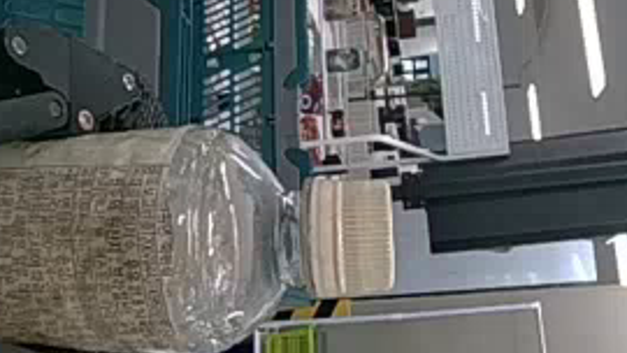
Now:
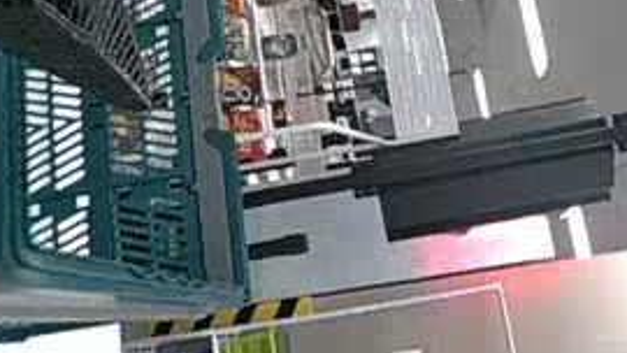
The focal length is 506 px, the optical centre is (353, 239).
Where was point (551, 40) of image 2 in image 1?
[610, 63]
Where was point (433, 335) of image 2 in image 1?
[467, 348]
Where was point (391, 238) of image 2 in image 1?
[435, 250]
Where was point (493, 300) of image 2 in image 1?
[530, 319]
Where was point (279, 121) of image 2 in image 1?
[337, 131]
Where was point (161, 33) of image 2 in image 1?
[254, 60]
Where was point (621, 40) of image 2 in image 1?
out of view
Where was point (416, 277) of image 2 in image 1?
[456, 289]
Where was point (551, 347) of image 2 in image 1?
out of view
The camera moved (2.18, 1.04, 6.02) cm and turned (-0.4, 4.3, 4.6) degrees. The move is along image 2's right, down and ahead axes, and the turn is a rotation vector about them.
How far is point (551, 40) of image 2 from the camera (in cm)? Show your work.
In image 1: (610, 63)
Lens distortion: small
With the camera's turn undone = (610, 63) rotated by (0.4, -4.3, -4.6) degrees = (550, 47)
Shift in y = 47 - 40 = 7 px, too small to triangulate
Estimated depth: about 394.5 cm
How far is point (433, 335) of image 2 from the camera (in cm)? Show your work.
In image 1: (467, 348)
Lens distortion: small
With the camera's turn undone = (467, 348) rotated by (0.4, -4.3, -4.6) degrees = (436, 335)
Shift in x = 436 - 433 = 3 px, too small to triangulate
Estimated depth: about 214.1 cm
